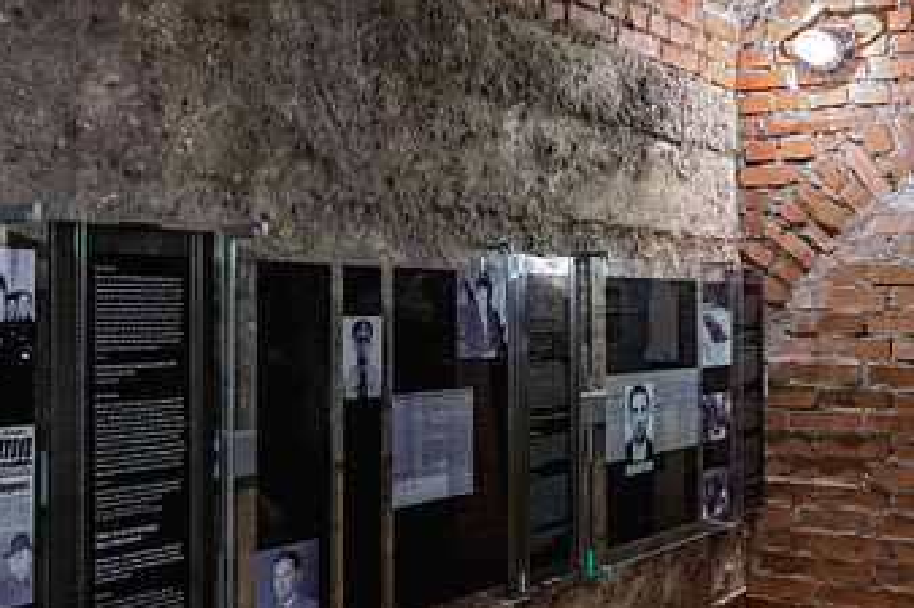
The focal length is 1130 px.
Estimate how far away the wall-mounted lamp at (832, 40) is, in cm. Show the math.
Endpoints: (800, 67), (875, 11)
Physical size: about 32.9 cm
Size in the image = sqrt((875 - 800)^2 + (67 - 11)^2) = 94 px
Depth = focal length * physical size / size in the image = 1130 * 32.9 / 94 = 395.5 cm
